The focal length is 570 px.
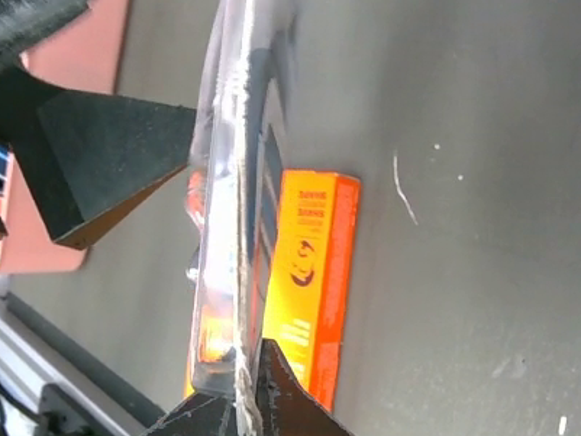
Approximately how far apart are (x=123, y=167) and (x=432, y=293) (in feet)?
0.54

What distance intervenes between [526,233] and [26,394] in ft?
1.65

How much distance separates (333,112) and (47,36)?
232mm

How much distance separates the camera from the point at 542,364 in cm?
24.9

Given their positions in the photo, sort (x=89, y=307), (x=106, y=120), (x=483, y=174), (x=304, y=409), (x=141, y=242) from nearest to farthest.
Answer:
(x=304, y=409)
(x=106, y=120)
(x=483, y=174)
(x=141, y=242)
(x=89, y=307)

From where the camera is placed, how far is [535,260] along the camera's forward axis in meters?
0.26

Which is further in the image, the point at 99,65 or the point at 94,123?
the point at 99,65

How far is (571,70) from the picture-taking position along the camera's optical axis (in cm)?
25.8

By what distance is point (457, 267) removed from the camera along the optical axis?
28.0 centimetres

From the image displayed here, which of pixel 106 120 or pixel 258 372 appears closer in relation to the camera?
pixel 258 372

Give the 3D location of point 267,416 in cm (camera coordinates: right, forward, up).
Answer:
(-0.4, 9.2, -3.3)

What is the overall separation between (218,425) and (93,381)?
443 millimetres

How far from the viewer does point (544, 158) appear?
261 mm

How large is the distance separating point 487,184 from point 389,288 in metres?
0.07

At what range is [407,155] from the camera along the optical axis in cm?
30.5

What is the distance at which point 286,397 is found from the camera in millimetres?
100

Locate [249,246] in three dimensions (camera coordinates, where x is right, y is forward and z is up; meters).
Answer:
(-0.008, 0.106, -0.006)

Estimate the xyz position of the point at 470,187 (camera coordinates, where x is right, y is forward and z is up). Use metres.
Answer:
(0.087, 0.281, 0.014)

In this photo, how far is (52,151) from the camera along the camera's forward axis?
219 mm

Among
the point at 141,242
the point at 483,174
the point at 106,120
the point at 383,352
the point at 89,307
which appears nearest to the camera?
the point at 106,120

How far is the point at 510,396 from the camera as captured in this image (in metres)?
0.26

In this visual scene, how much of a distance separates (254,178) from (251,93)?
1.6 centimetres

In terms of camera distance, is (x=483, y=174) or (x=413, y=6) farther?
(x=413, y=6)
